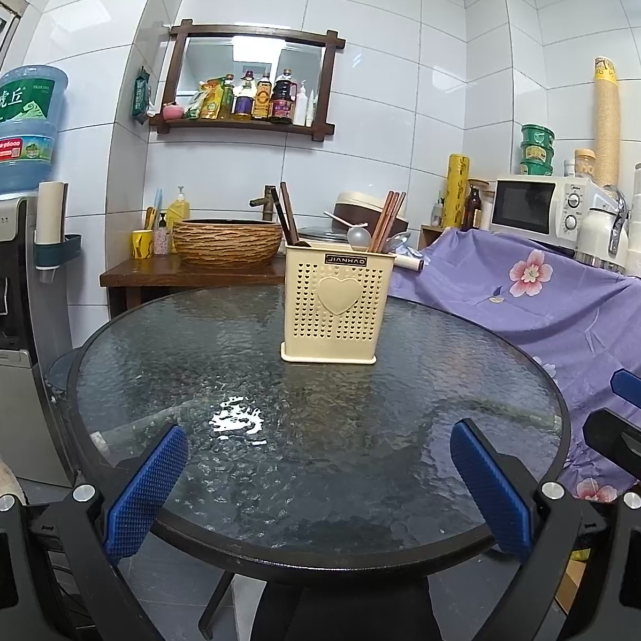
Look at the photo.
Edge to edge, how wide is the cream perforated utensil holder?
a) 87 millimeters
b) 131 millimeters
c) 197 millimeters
b
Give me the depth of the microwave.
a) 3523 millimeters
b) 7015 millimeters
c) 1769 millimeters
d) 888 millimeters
d
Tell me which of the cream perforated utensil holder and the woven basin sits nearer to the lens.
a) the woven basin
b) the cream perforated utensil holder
b
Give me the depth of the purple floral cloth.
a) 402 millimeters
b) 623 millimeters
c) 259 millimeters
b
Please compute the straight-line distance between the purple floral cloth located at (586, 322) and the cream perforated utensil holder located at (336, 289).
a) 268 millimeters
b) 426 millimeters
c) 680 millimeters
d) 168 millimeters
c
